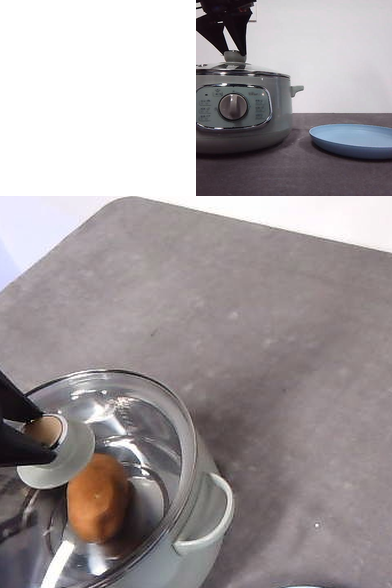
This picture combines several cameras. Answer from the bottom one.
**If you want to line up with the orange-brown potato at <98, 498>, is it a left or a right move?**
left

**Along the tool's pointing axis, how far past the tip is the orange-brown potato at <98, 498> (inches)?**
12.1 in

